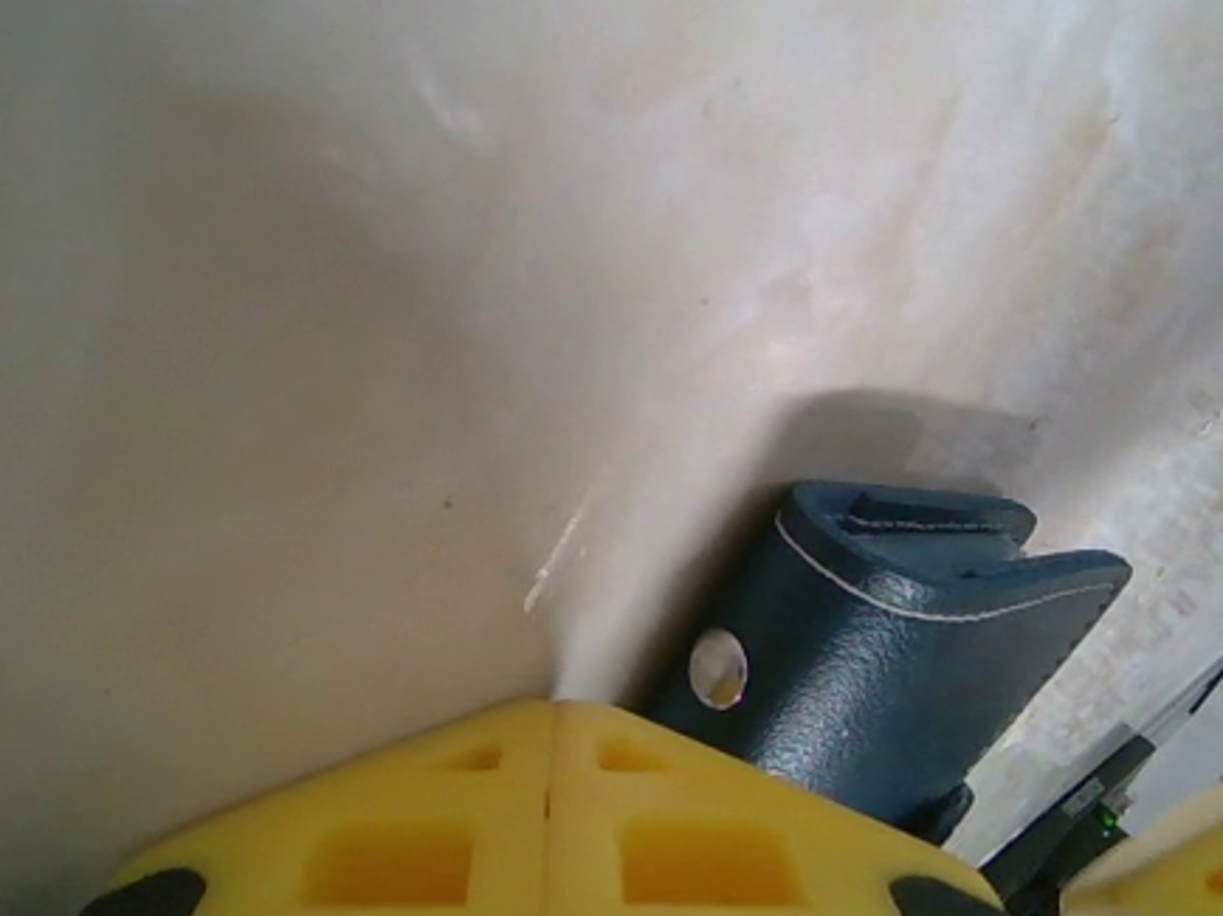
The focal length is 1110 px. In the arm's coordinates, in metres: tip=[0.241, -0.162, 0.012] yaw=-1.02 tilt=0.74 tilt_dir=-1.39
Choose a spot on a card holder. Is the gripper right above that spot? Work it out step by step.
Card holder: at (908, 624)
Where the gripper would land: (533, 741)
Offset right in the image ≈ 0.028 m
Offset up in the image ≈ 0.009 m
Image right, in the arm's axes = (cos(yaw), sin(yaw)) = (cos(-1.02), sin(-1.02)) = (0.523, -0.852)
Image up, in the arm's axes = (-sin(yaw), cos(yaw)) = (0.852, 0.523)
Move = offset right × image right + offset up × image up = 0.028 × (0.523, -0.852) + 0.009 × (0.852, 0.523) = (0.022, -0.019) m
New position = tip + move = (0.241, -0.162) + (0.022, -0.019) = (0.263, -0.181) m
Length of the move = √(0.022² + (-0.019)²) = 0.029 m
Lined up (within 0.02 m)? 0.029 ≥ 0.02, so no
